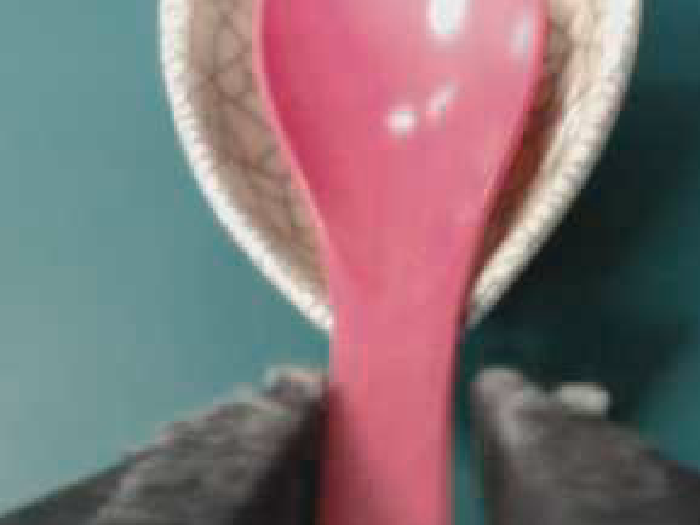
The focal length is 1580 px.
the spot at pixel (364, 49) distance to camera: 0.208 metres.
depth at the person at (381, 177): Can't see any person.
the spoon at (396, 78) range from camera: 0.204 metres.
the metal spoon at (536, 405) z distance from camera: No metal spoon visible.
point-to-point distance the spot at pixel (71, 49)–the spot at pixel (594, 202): 0.084 metres.
